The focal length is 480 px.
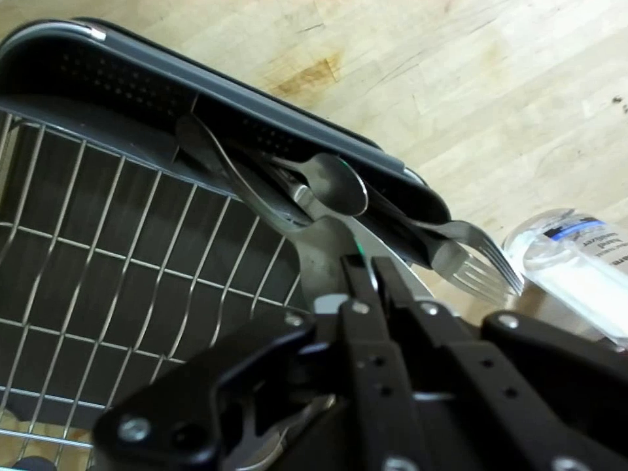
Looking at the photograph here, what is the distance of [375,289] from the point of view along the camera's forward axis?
0.14 meters

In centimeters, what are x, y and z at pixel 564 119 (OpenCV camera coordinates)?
(25.4, -11.9, 51.3)

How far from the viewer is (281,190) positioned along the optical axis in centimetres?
31.4

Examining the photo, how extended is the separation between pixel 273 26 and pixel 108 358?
335 millimetres

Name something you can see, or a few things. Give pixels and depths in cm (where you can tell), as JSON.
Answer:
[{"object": "smaller spoon", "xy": [337, 184], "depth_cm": 29.0}, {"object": "knife", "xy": [367, 238]}]

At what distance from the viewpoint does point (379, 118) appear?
46.4cm

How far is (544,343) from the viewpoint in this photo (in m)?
0.12

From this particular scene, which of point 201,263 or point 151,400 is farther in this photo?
point 201,263

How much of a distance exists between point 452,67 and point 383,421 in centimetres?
44.1

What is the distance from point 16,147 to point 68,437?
29.1 cm

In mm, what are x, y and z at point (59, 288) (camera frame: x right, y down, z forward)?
(-220, 46, 399)

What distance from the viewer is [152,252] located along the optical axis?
0.41 metres

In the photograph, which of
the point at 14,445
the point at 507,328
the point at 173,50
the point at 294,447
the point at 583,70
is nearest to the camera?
the point at 294,447

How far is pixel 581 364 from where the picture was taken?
0.11m

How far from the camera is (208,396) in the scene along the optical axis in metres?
0.09

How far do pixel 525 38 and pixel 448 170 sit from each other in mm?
138

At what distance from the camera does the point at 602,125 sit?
0.53 meters

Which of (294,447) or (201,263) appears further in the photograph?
(201,263)
